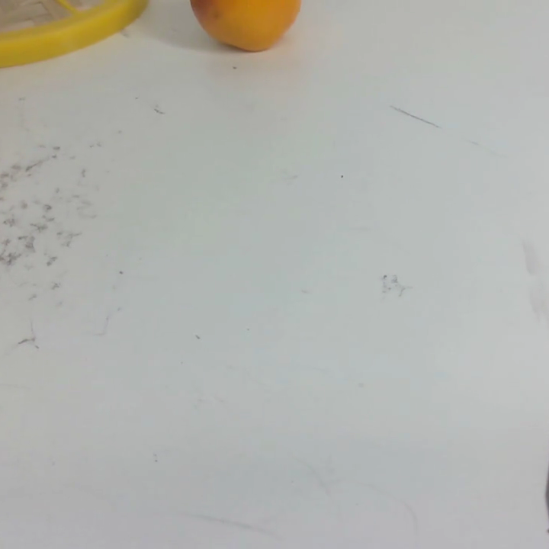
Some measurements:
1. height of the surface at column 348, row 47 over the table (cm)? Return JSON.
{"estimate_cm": 0.0}
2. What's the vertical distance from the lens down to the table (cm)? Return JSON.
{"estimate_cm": 21.7}
